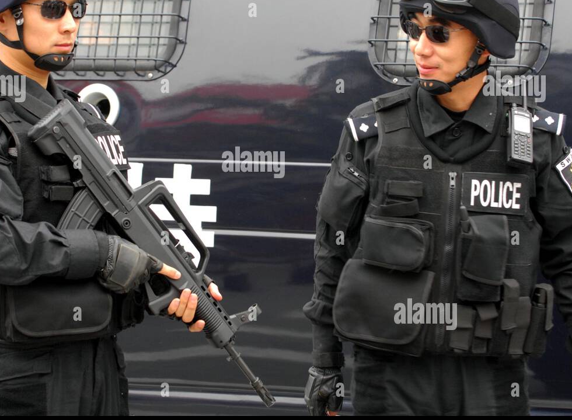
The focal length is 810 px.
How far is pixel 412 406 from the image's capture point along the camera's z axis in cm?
214

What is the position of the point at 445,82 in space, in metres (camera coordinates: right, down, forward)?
(0.42, -0.34, 2.14)

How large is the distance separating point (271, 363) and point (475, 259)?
96cm

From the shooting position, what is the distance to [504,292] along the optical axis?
210 cm

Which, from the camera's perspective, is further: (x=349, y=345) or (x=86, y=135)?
(x=349, y=345)

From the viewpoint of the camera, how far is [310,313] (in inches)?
90.1

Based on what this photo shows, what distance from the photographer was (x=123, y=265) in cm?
198

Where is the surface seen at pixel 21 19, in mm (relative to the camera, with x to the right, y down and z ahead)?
(-676, -486, 2025)

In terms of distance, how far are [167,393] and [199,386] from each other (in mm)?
118

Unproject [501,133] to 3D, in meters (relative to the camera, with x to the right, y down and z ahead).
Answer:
(0.57, -0.20, 2.16)

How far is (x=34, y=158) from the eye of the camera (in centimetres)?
200

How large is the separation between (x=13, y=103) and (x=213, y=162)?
2.85 ft

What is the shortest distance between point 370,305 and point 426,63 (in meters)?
0.65

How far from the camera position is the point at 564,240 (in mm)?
2209

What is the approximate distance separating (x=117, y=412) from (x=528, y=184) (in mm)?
1255

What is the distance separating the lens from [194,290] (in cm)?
222

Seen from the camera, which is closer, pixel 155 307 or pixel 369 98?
pixel 155 307

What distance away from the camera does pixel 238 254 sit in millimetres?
2772

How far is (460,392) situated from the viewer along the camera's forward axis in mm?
2150

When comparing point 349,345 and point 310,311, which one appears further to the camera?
point 349,345

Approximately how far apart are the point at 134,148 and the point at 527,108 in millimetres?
1336
